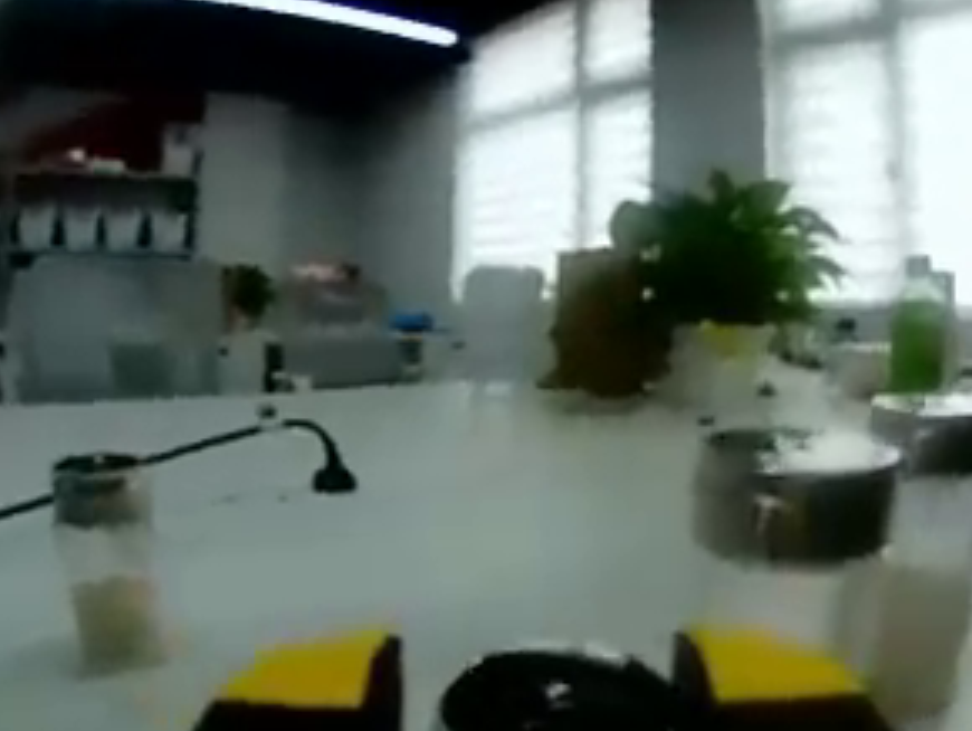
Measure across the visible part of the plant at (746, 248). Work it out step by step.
Physical span ≈ 32.0 cm
Edges: (621, 248), (822, 248)
Apparent span = 822 − 621 = 201 px
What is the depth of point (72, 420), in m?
0.750
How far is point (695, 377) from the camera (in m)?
0.972
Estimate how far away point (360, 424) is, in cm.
87.0
